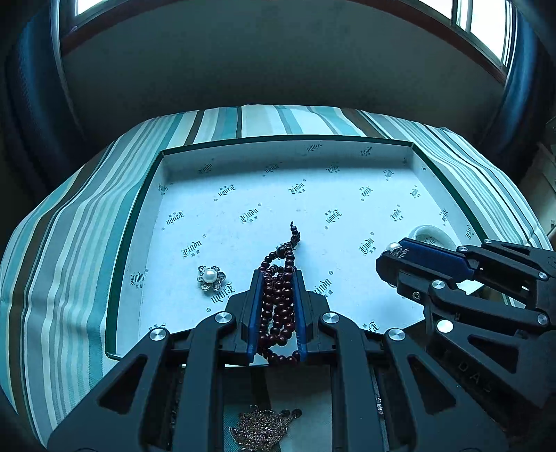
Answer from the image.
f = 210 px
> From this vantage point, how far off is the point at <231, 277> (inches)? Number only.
6.1
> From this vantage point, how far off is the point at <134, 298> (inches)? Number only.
5.0
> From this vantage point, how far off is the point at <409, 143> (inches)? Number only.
9.6
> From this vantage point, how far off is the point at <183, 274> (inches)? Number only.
6.0
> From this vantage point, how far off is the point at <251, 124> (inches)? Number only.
12.8
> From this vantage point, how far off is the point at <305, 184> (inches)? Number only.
8.8
